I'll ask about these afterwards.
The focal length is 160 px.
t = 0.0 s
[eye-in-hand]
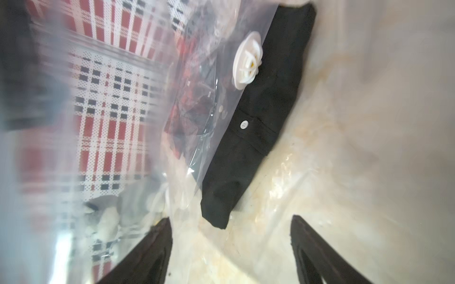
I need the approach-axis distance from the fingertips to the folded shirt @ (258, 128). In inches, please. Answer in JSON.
{"estimate_in": 4}
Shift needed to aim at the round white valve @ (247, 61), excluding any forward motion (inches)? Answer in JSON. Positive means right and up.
{"right_in": 1, "up_in": 3}
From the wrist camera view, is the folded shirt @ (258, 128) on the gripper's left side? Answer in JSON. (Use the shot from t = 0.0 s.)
{"estimate": false}
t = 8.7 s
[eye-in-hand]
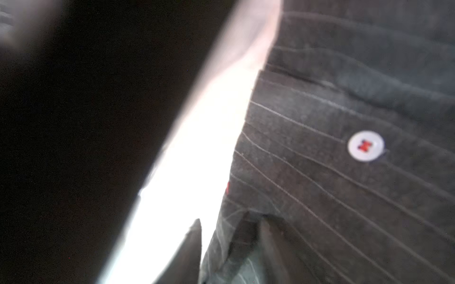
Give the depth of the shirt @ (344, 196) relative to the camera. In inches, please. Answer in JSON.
{"estimate_in": 3}
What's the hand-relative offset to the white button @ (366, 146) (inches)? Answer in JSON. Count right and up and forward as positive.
{"right_in": 2, "up_in": 2, "forward_in": 0}
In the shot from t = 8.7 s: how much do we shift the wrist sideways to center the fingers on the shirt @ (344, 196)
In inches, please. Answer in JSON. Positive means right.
{"right_in": 2}
